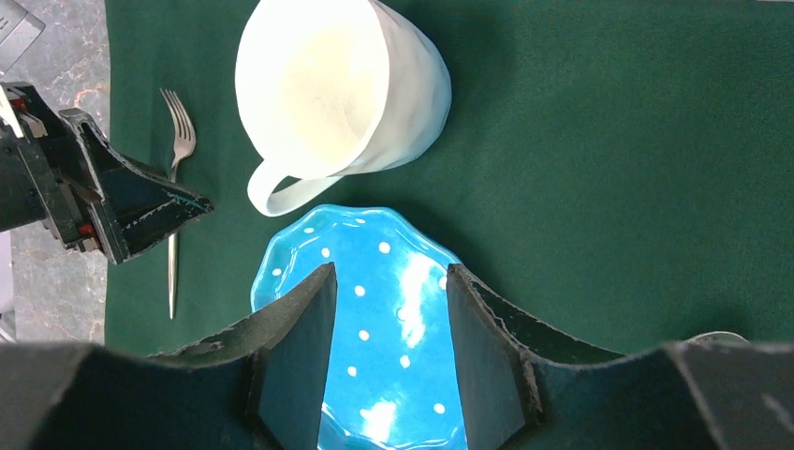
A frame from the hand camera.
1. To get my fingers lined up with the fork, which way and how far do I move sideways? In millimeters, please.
184 left
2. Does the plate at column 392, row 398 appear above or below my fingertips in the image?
below
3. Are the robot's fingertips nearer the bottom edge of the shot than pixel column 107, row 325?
no
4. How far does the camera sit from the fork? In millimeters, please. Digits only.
352
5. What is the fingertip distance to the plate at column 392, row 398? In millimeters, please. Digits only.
170
